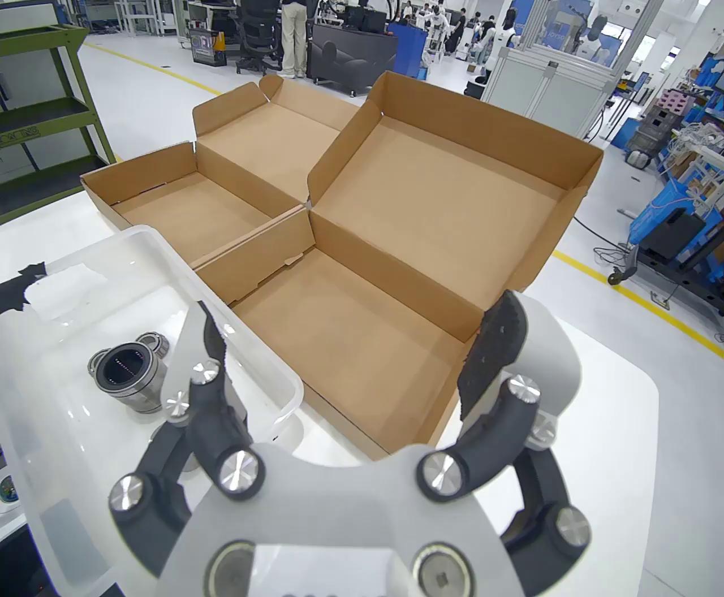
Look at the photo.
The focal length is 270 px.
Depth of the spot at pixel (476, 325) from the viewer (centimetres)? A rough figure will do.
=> 36 cm.
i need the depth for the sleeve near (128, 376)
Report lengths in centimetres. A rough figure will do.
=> 26 cm.
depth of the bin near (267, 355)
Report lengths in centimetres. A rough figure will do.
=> 25 cm.
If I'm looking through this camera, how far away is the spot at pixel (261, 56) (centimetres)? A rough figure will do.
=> 326 cm.
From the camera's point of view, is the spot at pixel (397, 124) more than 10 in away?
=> Yes.
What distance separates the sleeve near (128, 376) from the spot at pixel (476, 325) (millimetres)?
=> 405 mm.
